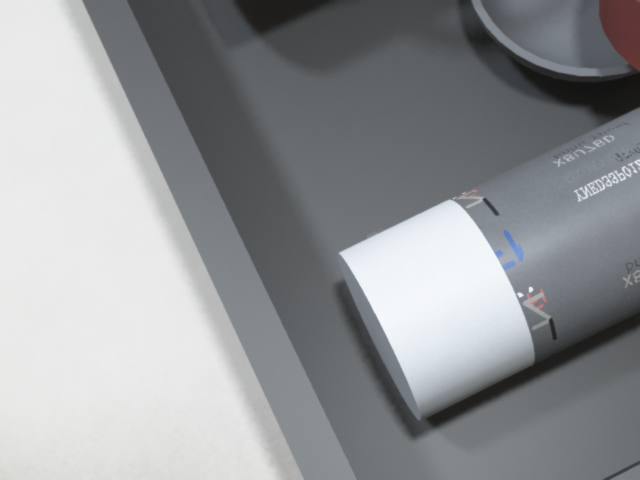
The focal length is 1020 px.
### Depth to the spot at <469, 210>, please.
31.6 cm

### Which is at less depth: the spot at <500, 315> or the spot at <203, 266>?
the spot at <500, 315>

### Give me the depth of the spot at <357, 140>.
38.5 cm

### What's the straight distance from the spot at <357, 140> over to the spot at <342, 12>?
5.5 cm

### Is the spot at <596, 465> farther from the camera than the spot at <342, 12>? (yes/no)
no

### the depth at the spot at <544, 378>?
35.3 cm

